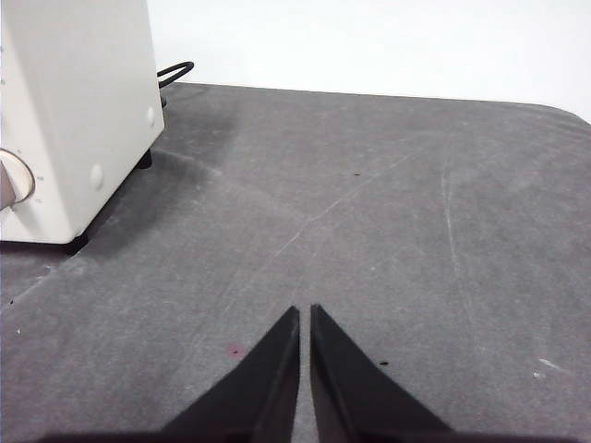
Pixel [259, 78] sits 68 centimetres from the camera.
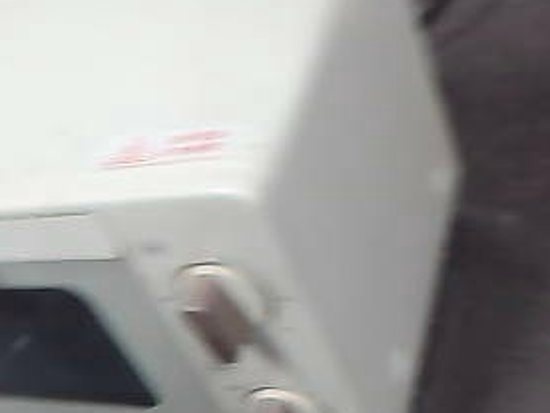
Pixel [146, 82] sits 36 centimetres from the camera.
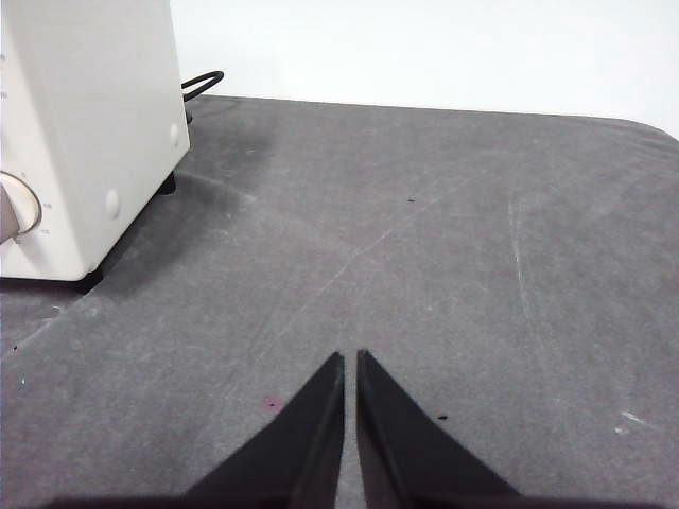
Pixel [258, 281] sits 33 centimetres from the camera.
